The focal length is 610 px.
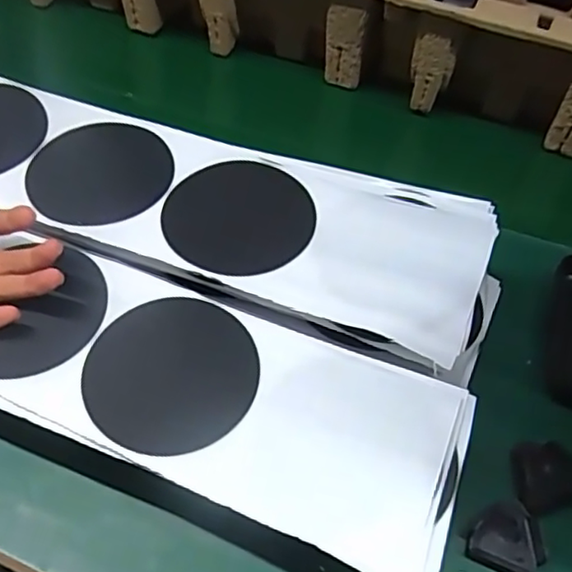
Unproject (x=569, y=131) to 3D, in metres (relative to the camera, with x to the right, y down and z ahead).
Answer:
(0.244, -0.133, 0.533)

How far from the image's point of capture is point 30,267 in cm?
35.0

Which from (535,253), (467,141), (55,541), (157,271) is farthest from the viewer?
(467,141)

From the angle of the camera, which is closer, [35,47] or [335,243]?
[335,243]

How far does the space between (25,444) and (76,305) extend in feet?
0.287

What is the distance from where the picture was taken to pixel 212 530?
1.099 feet

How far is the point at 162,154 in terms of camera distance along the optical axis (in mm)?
417

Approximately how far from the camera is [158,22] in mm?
640

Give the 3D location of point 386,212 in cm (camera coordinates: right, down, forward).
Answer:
(6.4, -4.7, 39.2)

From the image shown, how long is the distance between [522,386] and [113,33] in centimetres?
56.1

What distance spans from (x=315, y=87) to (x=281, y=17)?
7.4 cm

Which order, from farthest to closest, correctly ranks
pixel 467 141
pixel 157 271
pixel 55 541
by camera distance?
pixel 467 141 > pixel 157 271 > pixel 55 541

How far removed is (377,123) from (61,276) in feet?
1.255

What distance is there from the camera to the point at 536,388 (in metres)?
0.397

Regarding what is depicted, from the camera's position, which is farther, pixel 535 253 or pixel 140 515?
pixel 535 253

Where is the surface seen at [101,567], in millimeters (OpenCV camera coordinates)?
(-99, 151, 327)

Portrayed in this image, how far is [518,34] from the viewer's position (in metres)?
0.488

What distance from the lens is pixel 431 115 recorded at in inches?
23.50

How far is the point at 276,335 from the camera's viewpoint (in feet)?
1.176

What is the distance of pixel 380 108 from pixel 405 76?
0.126 ft

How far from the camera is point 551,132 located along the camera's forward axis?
0.541 meters

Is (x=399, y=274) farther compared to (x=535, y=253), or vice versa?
(x=535, y=253)

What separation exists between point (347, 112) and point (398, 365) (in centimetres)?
35.1
